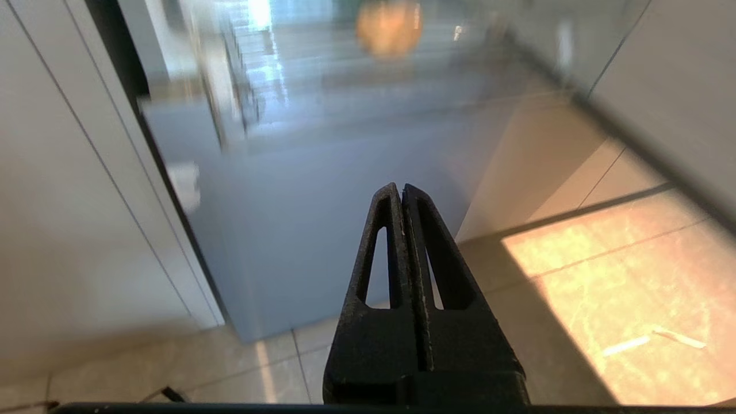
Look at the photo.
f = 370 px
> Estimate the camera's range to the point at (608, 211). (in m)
I'd say 1.46 m.
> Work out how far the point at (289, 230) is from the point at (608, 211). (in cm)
They're about 133 cm apart.
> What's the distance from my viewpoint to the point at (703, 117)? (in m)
I'd say 0.36 m.
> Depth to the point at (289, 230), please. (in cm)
I'd say 71 cm.
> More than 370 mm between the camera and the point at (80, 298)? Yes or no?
Yes.
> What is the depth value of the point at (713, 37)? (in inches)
Estimated at 13 in.
